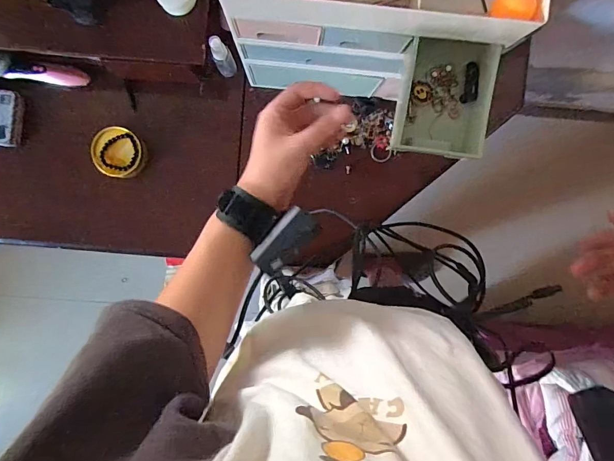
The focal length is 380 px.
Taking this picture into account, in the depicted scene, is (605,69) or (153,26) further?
(605,69)

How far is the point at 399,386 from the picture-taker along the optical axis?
11.79 inches

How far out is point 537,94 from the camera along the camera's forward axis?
112.1 centimetres

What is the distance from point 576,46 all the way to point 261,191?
101.6 centimetres

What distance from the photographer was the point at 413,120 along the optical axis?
1.550 ft

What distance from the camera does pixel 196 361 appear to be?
0.324 m

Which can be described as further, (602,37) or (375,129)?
(602,37)

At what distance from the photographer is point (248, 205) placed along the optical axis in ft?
1.158

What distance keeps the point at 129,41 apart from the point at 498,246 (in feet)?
4.929

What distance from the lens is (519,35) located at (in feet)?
1.288

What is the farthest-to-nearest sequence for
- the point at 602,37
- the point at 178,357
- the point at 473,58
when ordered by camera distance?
the point at 602,37 > the point at 473,58 > the point at 178,357

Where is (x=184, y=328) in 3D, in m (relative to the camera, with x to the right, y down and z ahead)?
(-0.104, 0.082, 0.318)

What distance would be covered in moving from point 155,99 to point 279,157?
0.448 metres

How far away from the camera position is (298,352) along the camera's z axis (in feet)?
1.222

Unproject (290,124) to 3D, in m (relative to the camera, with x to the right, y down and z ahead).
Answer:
(-0.017, -0.104, 0.368)

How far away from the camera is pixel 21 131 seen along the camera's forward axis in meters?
0.628

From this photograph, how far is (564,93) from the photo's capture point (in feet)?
3.610

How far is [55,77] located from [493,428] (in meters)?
0.768

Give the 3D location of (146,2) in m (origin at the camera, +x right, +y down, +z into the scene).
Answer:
(-0.233, -0.330, 0.537)

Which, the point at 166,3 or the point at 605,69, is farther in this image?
the point at 605,69

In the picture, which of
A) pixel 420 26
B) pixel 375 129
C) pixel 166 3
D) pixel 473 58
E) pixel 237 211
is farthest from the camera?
pixel 375 129

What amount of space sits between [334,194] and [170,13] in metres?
0.373

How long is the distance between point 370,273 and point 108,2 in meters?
0.568
